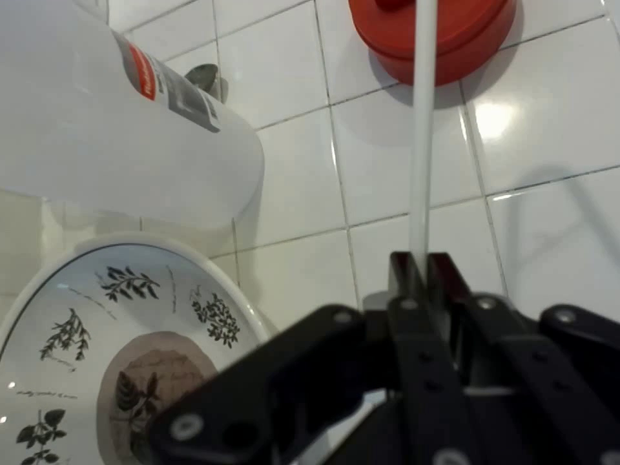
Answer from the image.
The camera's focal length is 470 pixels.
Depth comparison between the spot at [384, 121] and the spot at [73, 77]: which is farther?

The spot at [384, 121].

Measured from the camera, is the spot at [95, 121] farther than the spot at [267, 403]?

Yep.

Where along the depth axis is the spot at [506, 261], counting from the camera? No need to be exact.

0.34 m.

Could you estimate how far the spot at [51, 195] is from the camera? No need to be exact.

0.32 m.

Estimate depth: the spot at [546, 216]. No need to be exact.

0.34 m.

